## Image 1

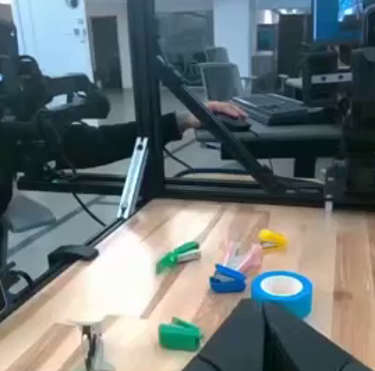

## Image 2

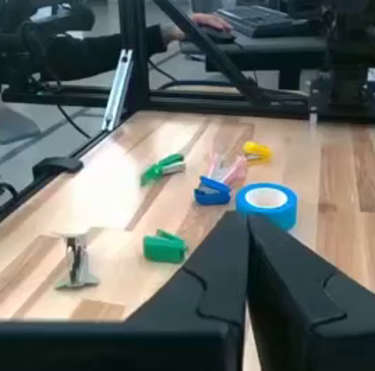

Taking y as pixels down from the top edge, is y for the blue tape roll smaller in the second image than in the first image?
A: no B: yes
B: yes
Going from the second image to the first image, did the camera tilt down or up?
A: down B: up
B: up
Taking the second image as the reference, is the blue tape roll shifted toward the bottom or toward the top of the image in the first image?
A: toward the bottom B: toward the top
A: toward the bottom
